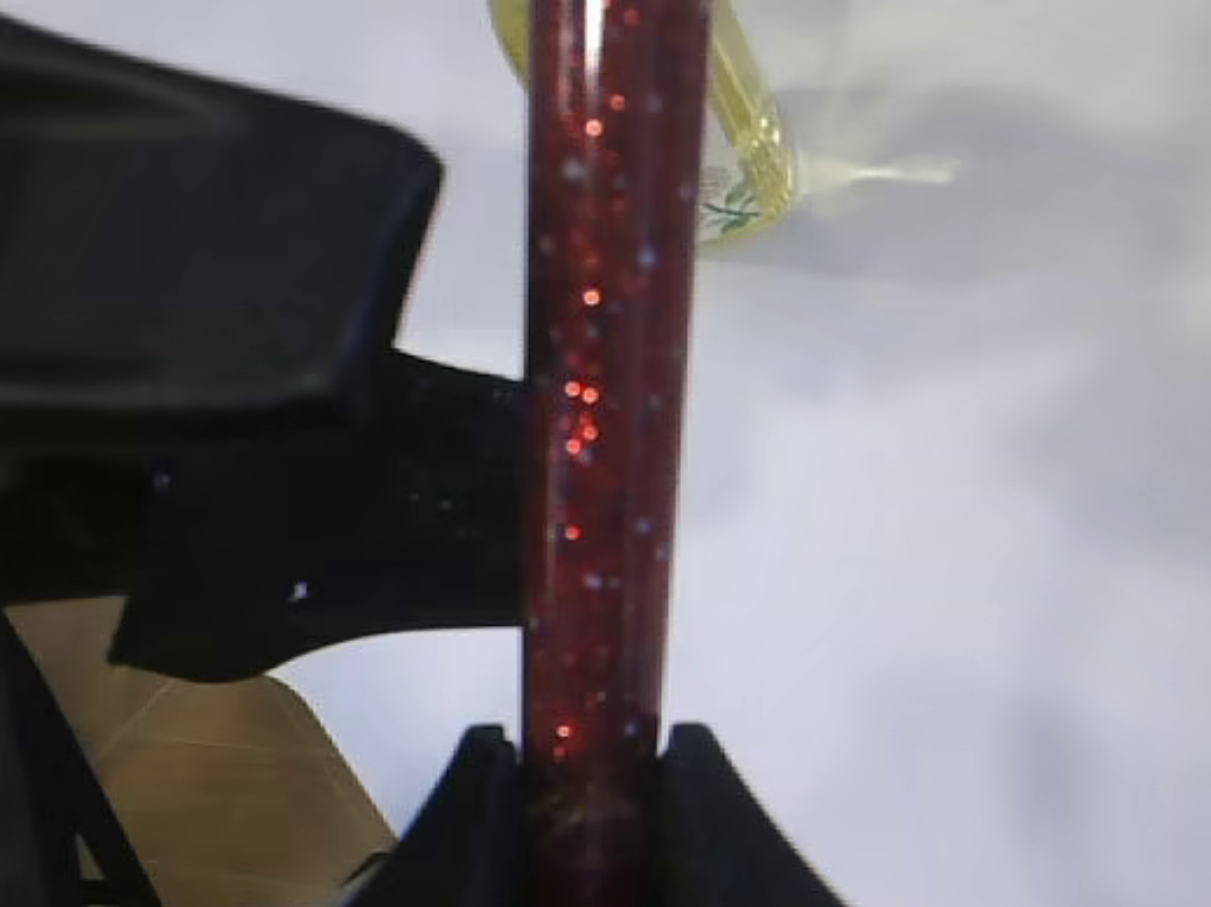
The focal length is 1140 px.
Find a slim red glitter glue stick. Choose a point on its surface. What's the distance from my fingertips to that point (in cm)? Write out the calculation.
Where the fingertips would meet: pixel (580, 757), depth ≈ 12.1 cm
Slim red glitter glue stick: pixel (616, 64), depth ≈ 8.4 cm
Ahead = object depth - fingertip depth = 8.4 - 12.1 = -3.7 cm
Right of the fingertips ≈ 0.3 cm
Down from the fingertips ≈ -5.8 cm
Distance = √(ahead² + right² + down²) = √((-3.7)² + 0.3² + (-5.8)²) = 6.9 cm
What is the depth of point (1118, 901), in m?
0.346
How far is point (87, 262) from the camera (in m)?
0.106
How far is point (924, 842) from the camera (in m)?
0.371
